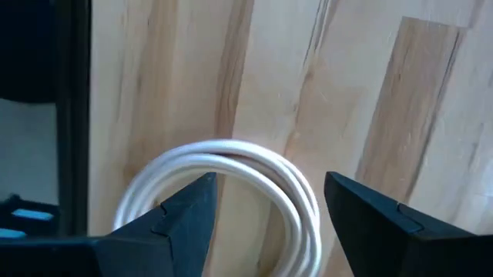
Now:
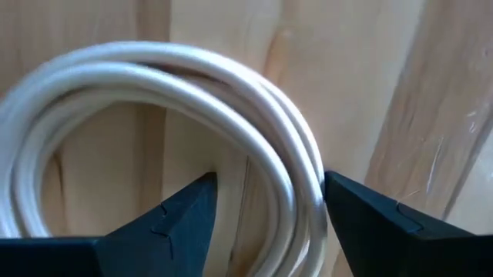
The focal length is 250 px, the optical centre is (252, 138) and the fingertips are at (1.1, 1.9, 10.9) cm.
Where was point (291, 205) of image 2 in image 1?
[299, 228]
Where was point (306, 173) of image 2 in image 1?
[307, 210]
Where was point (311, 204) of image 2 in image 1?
[311, 230]
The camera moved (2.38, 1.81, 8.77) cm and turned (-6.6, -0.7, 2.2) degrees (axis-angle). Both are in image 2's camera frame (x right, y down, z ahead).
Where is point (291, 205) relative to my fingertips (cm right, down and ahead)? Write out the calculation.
Same point in image 1: (299, 228)
Lens distortion: small, but the point shifts too little to triangulate reliably
Estimated depth ≈ 9.5 cm
Right of the camera = (x - centre x) · depth / focal length = (291 - 252) · 9.5 / 250 = 1.5 cm
Down from the camera = (y - centre y) · depth / focal length = (205 - 138) · 9.5 / 250 = 2.5 cm
From the fingertips = (right, down, depth) - fingertips = (1.5, 2.5, 9.5) - (1.1, 1.9, 10.9) = (0.4, 0.6, -1.4) cm
If I closed now, would that point be between the fingertips? yes
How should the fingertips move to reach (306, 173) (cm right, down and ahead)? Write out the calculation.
Same point in image 1: (307, 210)
Lens distortion: small
With the camera's turn undone = (307, 210) rotated by (6.6, 0.7, -2.2) degrees = (311, 178)
Disparity in x = 311 - 306 = 5 px, too small to triangulate
Estimated depth ≈ 9.2 cm
Right of the camera = (x - centre x) · depth / focal length = (306 - 252) · 9.2 / 250 = 2.0 cm
Down from the camera = (y - centre y) · depth / focal length = (173 - 138) · 9.2 / 250 = 1.3 cm
From the fingertips = (right, down, depth) - fingertips = (2.0, 1.3, 9.2) - (1.1, 1.9, 10.9) = (0.9, -0.6, -1.7) cm
If I closed now, would that point be between the fingertips? maybe
